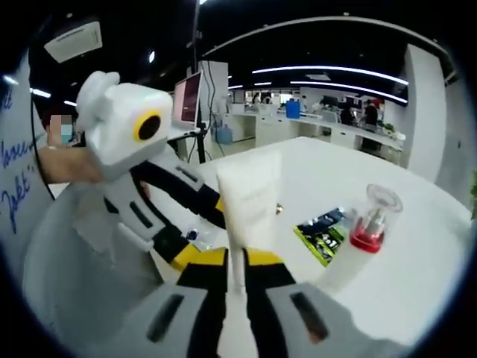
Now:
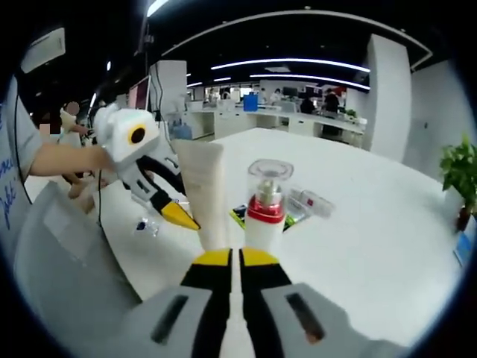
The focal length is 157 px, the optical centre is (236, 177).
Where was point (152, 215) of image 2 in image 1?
[204, 224]
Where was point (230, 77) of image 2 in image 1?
[271, 82]
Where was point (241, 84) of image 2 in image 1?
[282, 90]
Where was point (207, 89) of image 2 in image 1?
[247, 92]
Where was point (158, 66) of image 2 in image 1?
[199, 66]
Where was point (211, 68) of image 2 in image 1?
[252, 71]
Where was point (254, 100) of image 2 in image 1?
[296, 107]
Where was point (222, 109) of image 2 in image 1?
[264, 113]
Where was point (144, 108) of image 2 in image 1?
[195, 105]
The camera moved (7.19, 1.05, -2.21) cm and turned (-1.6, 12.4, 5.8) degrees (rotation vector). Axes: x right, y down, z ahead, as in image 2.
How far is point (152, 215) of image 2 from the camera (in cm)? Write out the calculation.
In image 1: (204, 224)
Lens distortion: too large to triangulate
Depth by eye ≈ 31.7 cm
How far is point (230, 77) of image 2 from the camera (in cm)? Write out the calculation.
In image 1: (271, 82)
Lens distortion: too large to triangulate
Depth by eye ≈ 508.5 cm
